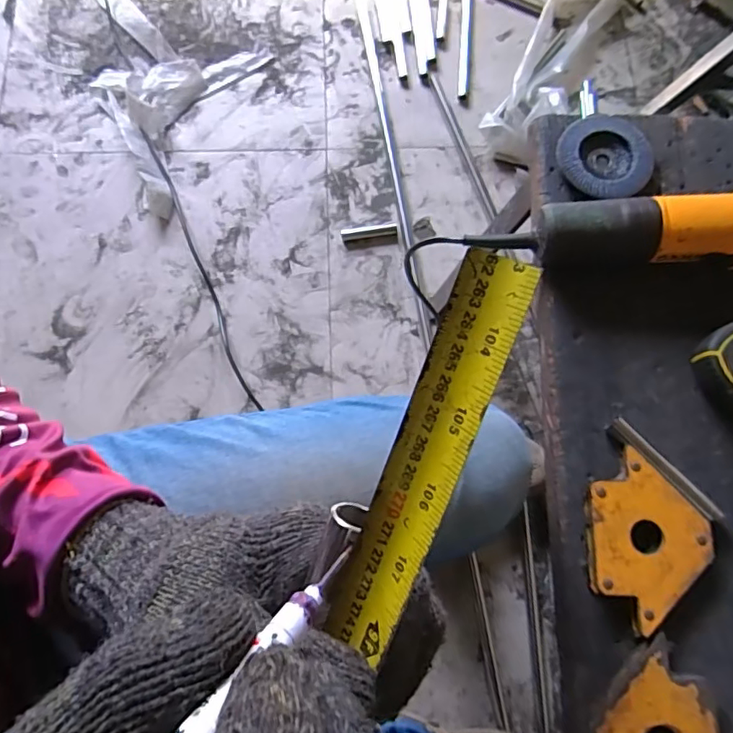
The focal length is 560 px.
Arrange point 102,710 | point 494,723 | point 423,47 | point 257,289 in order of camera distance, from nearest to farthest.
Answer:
point 102,710
point 494,723
point 257,289
point 423,47

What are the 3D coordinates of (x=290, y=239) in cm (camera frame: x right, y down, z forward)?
(-13.2, -22.1, 97.4)

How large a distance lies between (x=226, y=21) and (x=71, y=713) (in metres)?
1.211

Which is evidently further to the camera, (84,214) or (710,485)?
(84,214)

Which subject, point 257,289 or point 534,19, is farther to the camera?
point 534,19

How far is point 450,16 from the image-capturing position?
1085 millimetres

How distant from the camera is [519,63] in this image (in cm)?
103.9

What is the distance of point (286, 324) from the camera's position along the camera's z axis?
3.082ft

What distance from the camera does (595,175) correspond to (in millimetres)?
569

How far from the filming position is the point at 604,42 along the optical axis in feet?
3.518

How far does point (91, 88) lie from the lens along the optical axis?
1.021 metres

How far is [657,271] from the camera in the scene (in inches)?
21.13

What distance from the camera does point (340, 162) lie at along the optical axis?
101.1 cm

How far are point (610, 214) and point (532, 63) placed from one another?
70.5 cm

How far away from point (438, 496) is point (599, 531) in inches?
13.96

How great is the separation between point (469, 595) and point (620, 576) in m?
0.433

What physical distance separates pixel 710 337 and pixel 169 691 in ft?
1.737

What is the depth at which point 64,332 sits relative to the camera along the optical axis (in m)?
0.919

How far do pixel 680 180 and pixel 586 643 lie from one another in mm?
464

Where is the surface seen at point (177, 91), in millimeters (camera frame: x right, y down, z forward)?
(-340, -494, 1009)

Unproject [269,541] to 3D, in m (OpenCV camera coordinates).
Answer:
(-0.036, 0.064, 0.206)

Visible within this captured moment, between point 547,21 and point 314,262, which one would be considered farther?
point 547,21

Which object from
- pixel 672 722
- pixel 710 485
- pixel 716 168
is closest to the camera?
pixel 672 722
